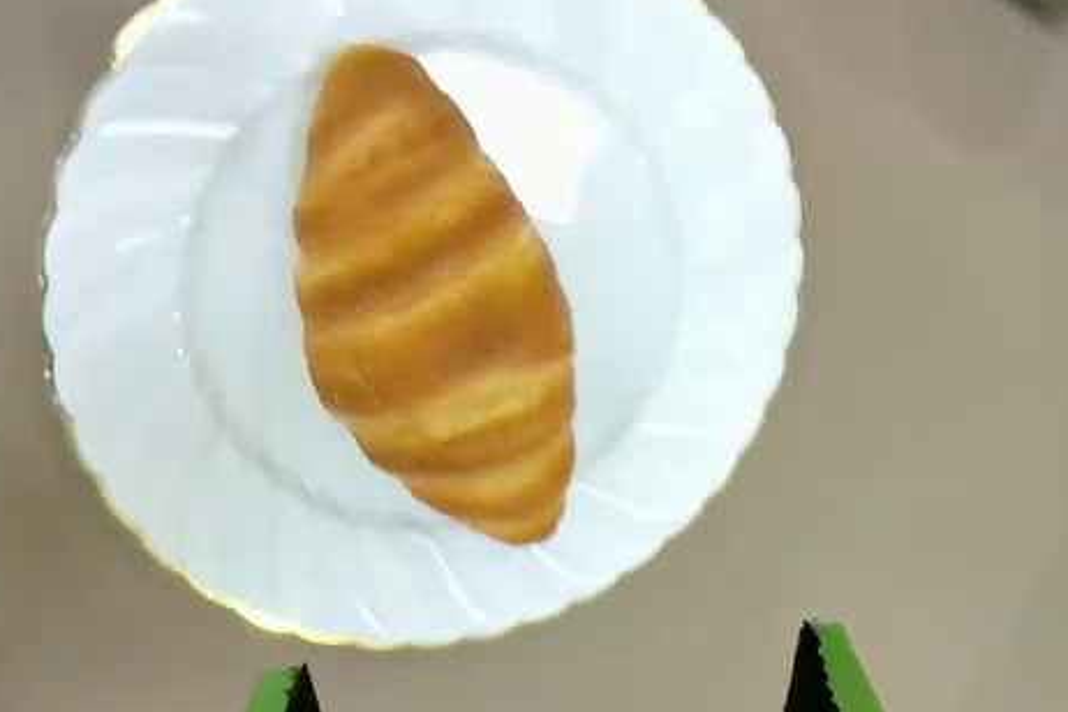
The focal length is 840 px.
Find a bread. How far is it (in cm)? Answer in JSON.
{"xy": [431, 297], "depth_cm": 19.5}
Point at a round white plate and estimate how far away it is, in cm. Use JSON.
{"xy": [620, 112], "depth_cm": 22.2}
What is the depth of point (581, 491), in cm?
26.9
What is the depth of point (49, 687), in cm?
26.0
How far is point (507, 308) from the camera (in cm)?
19.9
